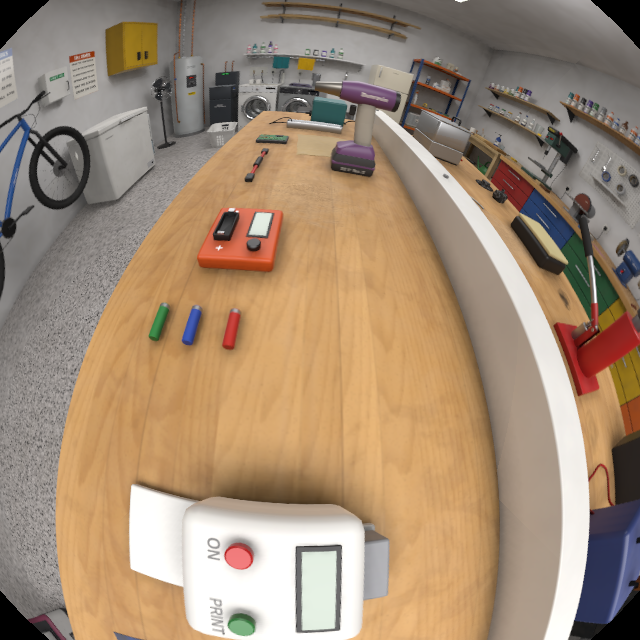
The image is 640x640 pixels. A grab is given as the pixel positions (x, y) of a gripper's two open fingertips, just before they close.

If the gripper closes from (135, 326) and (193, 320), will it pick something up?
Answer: No

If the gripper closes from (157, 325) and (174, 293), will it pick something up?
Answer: No

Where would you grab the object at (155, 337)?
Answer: [[149, 322], [173, 324]]

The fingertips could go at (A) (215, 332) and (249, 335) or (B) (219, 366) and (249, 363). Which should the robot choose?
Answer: A

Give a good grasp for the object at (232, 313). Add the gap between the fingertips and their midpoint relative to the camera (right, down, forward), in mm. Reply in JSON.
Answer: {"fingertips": [[218, 330], [247, 332]], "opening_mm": 35, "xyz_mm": [-100, 13, 279]}

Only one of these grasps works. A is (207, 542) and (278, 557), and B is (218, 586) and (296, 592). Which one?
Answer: A

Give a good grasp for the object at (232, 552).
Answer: [[214, 536], [269, 569]]

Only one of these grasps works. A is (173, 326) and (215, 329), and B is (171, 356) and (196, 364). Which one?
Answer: A

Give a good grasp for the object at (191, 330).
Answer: [[182, 325], [206, 329]]

